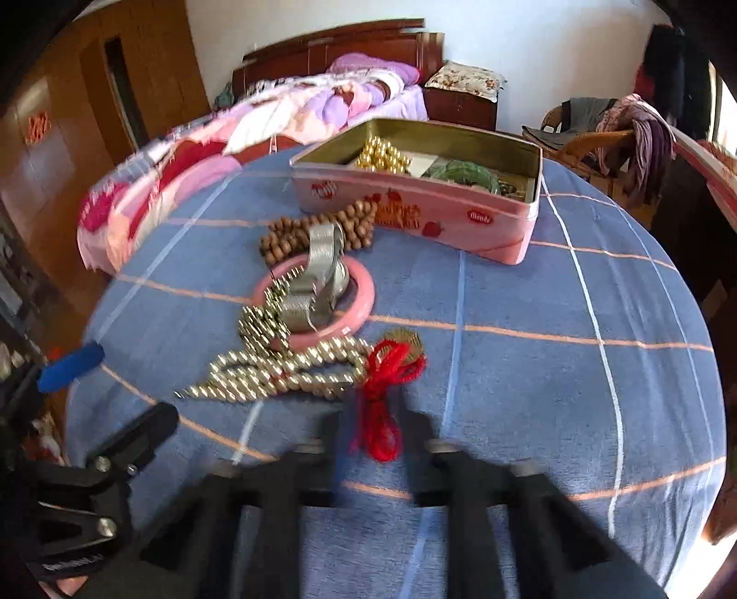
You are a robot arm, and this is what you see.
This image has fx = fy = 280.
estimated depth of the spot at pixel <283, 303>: 14.2 cm
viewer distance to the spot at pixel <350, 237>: 19.0 cm
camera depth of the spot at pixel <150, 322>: 17.4 cm
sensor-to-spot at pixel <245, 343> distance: 15.3 cm
